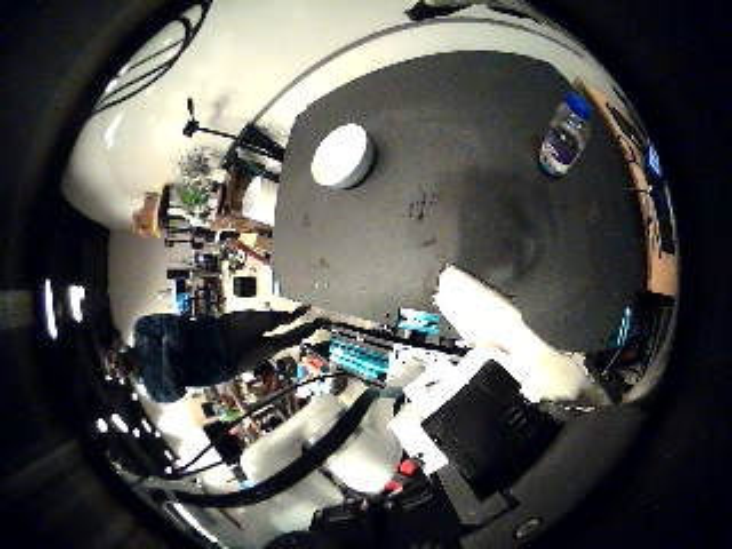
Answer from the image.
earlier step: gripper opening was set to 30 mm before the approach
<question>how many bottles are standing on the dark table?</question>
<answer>just one</answer>
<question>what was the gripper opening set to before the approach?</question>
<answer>30 mm</answer>
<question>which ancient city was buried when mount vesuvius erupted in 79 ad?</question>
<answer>pompeii was buried by that eruption, along with nearby herculaneum.</answer>
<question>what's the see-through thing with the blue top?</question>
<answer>it's a clear plastic bottle with a blue cap.</answer>
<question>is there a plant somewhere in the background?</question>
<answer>yes, there's a leafy green plant off to the left.</answer>
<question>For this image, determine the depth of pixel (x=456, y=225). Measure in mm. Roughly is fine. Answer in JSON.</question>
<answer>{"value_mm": 312}</answer>
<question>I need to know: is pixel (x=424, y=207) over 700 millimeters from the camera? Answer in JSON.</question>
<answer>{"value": false}</answer>
